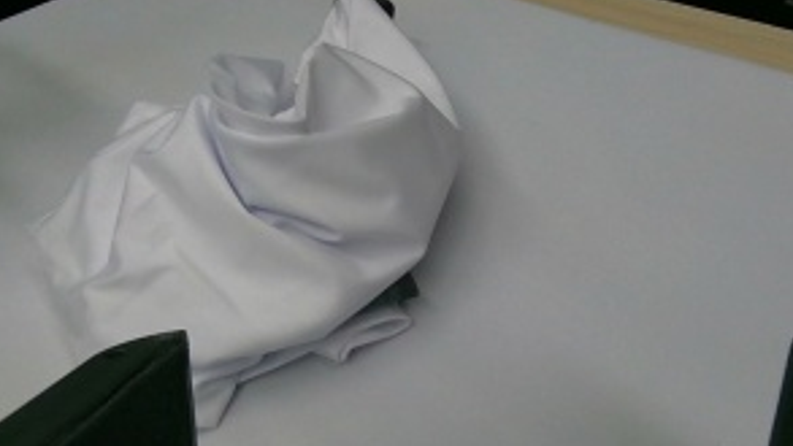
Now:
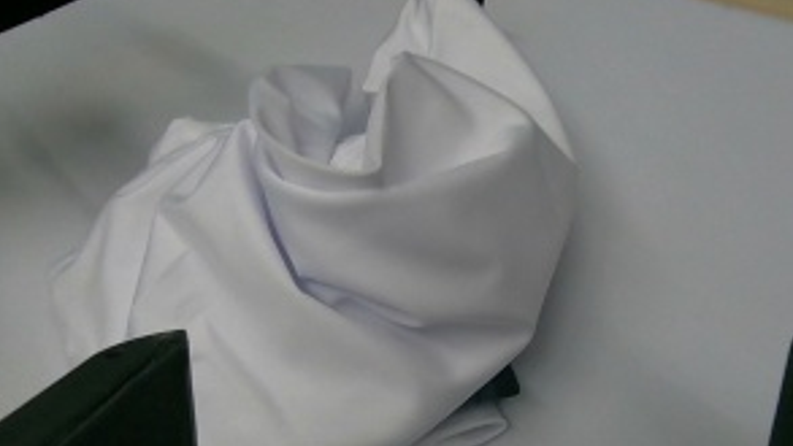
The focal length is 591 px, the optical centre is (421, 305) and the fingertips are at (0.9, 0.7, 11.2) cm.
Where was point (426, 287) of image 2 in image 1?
[343, 209]
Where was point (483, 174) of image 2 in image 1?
[384, 127]
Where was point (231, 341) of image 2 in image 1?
[194, 257]
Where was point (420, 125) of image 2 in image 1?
[337, 93]
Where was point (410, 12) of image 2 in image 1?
[331, 21]
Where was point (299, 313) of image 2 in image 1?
[247, 232]
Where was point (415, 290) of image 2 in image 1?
[335, 211]
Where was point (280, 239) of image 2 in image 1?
[230, 178]
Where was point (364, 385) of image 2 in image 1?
[297, 284]
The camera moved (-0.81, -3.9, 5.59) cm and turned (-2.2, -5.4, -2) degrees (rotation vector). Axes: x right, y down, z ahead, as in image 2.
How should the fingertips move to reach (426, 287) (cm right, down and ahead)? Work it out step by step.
Match in image 1: (343, 209)
Lens distortion: small
With the camera's turn undone = (343, 209) rotated by (2.2, 5.4, 2) degrees = (403, 185)
Shift in y = 185 − 287 = -102 px
Pixels from centre = 185 − 305 = -120 px
Depth = (focal length × move down − pixels from centre × move ahead) / shift = (591 × (-3.9) − (-120) × 5.59) / (-102) = (-2304.9 − (-670.8)) / (-102) = -1634.1 / (-102) = 16.0 cm
Right of the camera = (x − centre x) × depth / focal length = (426 − 421) × 16.0 / 591 = 0.1 cm
Down from the camera = (y − centre y) × depth / focal length = (287 − 305) × 16.0 / 591 = -0.5 cm
From the fingertips = (right, down, depth) − fingertips = (0.1, -0.5, 16.0) − (0.9, 0.7, 11.2) = (-0.8, -1.2, 4.8) cm
Is that point where the fingertips would close? no
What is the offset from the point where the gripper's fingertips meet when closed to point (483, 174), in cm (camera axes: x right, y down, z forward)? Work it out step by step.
Match in image 1: (384, 127)
Lens distortion: small
With the camera's turn undone = (384, 127) rotated by (2.2, 5.4, 2) degrees = (446, 102)
Shift in y = 102 − 174 = -72 px
Pixels from centre = 102 − 305 = -203 px
Depth = (focal length × move down − pixels from centre × move ahead) / shift = (591 × (-3.9) − (-203) × 5.59) / (-72) = (-2304.9 − (-1134.77)) / (-72) = -1170.13 / (-72) = 16.3 cm
Right of the camera = (x − centre x) × depth / focal length = (483 − 421) × 16.3 / 591 = 1.7 cm
Down from the camera = (y − centre y) × depth / focal length = (174 − 305) × 16.3 / 591 = -3.6 cm
From the fingertips = (right, down, depth) − fingertips = (1.7, -3.6, 16.3) − (0.9, 0.7, 11.2) = (0.8, -4.3, 5.1) cm
Is that point where the fingertips would close? no
